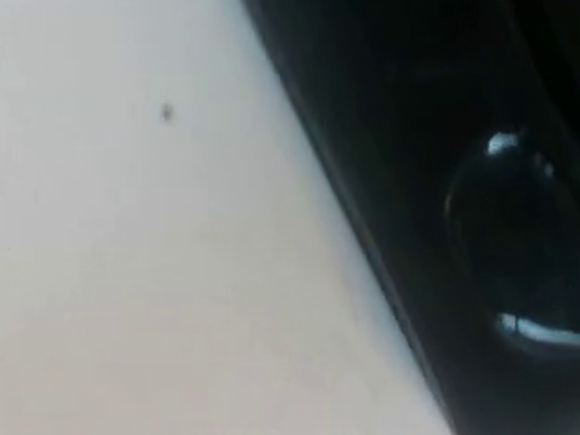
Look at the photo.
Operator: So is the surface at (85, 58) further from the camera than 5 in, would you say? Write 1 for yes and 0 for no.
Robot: 1
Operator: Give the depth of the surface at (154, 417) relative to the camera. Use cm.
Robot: 32 cm
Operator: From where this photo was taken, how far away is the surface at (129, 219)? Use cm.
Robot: 32 cm
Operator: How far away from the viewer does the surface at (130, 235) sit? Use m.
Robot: 0.32 m
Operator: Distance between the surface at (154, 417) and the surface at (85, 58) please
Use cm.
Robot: 10 cm
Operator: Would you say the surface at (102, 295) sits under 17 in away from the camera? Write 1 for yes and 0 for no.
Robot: 1
